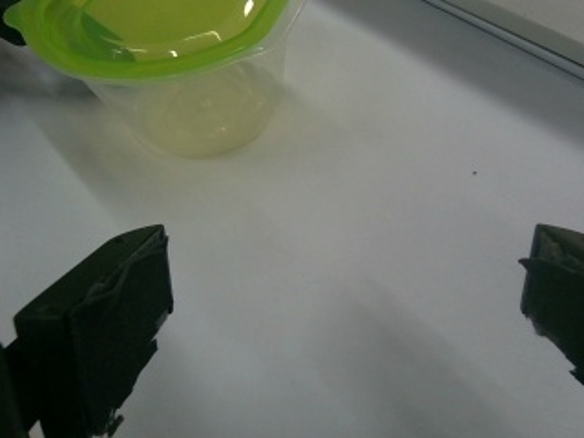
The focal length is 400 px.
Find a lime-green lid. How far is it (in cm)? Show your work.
Pixel: (103, 39)
Opposite edges: (26, 40), (258, 40)
Apparent span = 258 - 26 = 232 px
True span ≈ 8.1 cm
Depth = focal length × true span / apparent span = 400 × 8.1 / 232 = 14.0 cm
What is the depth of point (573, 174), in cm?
16.8
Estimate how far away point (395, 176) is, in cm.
17.4
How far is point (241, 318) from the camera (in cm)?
14.7
